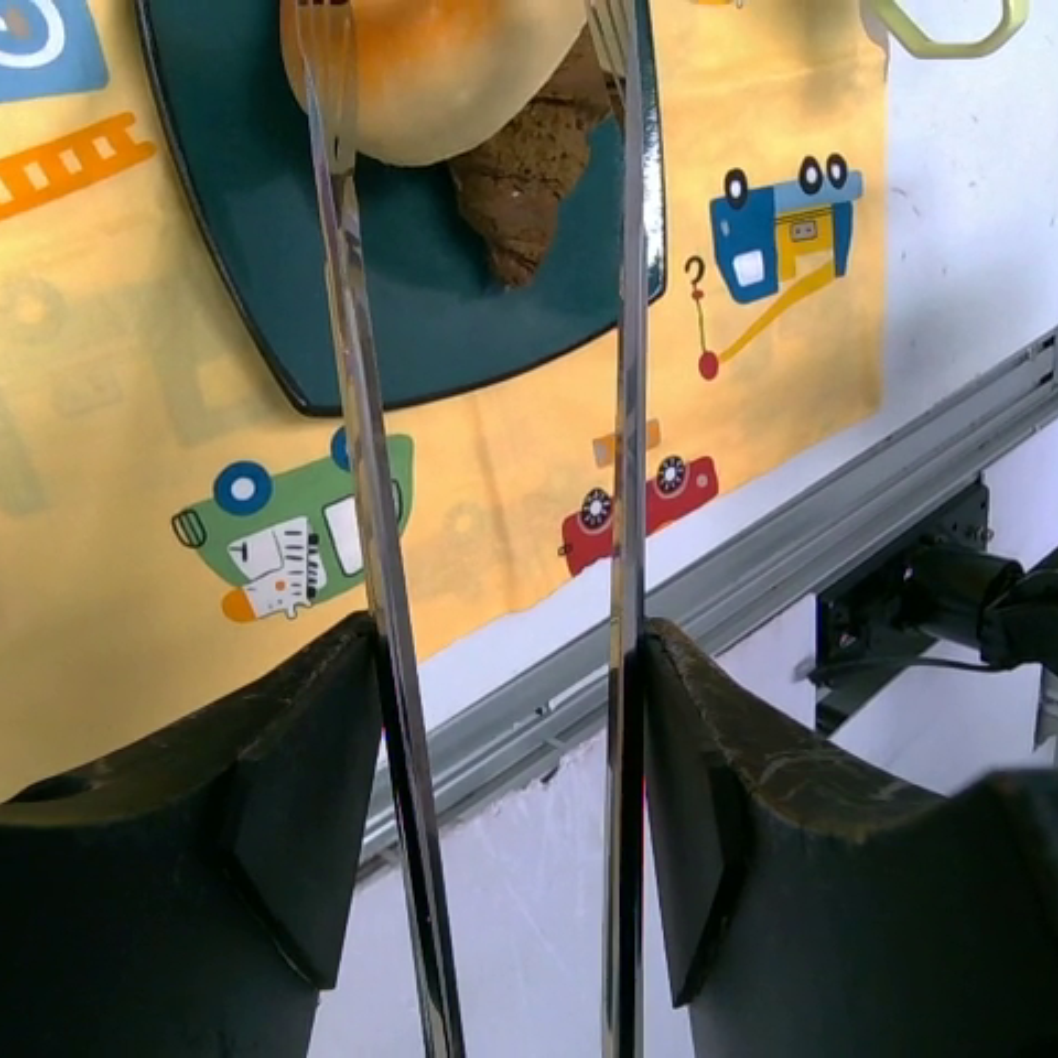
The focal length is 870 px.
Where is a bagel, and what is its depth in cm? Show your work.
Pixel: (448, 67)
Edges: (358, 83), (543, 83)
Apparent size = 543 − 358 = 185 px
Physical size ≈ 4.9 cm
Distance = focal length × physical size ÷ apparent size = 870 × 4.9 ÷ 185 = 23.0 cm
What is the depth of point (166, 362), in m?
0.259
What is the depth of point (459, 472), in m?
0.336
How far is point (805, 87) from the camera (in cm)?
40.7
